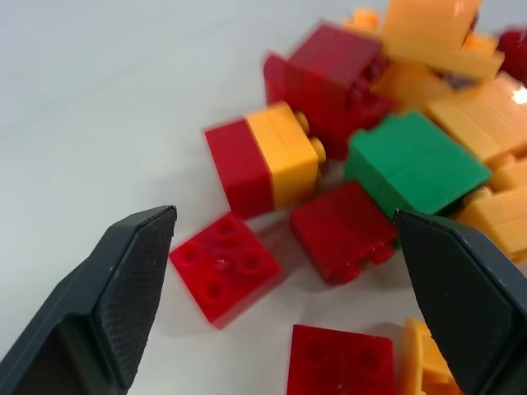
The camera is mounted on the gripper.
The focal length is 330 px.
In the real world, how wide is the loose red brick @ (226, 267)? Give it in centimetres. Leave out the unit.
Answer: 3.2
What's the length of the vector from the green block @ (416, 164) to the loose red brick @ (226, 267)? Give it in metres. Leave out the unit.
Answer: 0.079
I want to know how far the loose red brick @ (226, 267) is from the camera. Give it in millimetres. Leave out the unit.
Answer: 121
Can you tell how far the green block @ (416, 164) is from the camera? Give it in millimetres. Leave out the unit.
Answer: 119
